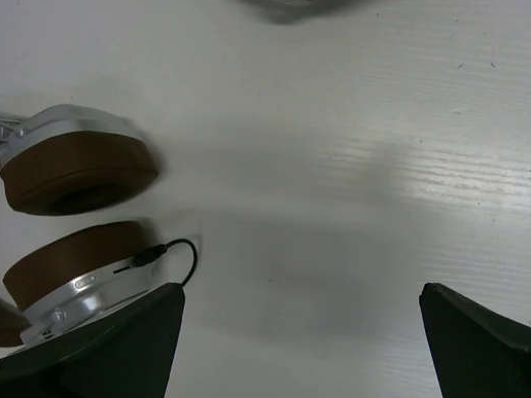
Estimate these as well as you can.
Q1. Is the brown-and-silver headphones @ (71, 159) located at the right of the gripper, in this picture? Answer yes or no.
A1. no

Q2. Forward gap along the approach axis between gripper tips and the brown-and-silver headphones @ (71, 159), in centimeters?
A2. The brown-and-silver headphones @ (71, 159): 9 cm.

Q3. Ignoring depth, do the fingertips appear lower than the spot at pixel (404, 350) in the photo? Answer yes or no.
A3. No.

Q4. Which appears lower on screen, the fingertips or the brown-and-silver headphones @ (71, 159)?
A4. The fingertips are lower in the image.

